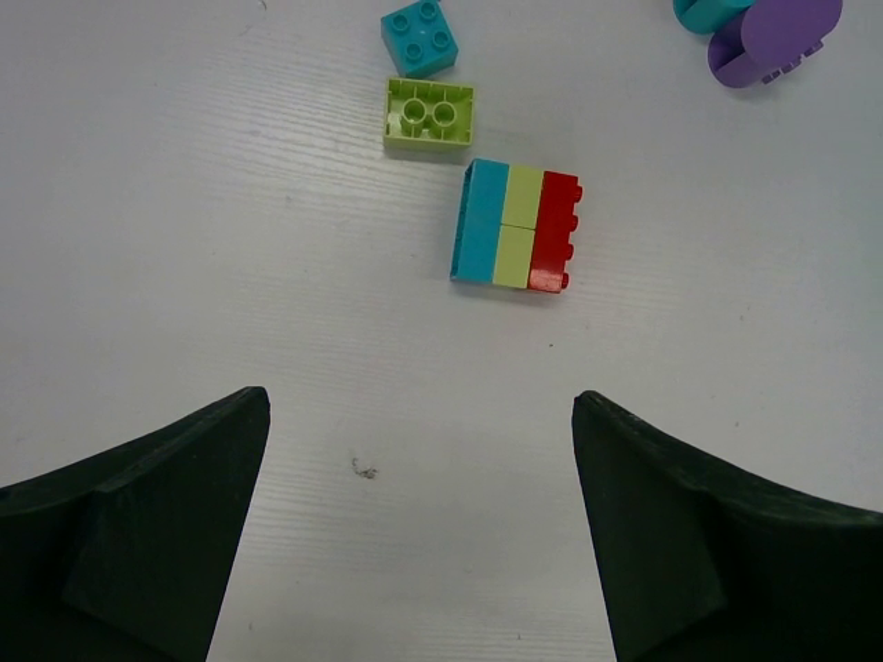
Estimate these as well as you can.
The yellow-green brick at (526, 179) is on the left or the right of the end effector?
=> My answer: right.
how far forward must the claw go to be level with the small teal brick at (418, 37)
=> Roughly 220 millimetres.
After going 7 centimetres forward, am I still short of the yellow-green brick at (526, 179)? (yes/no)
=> yes
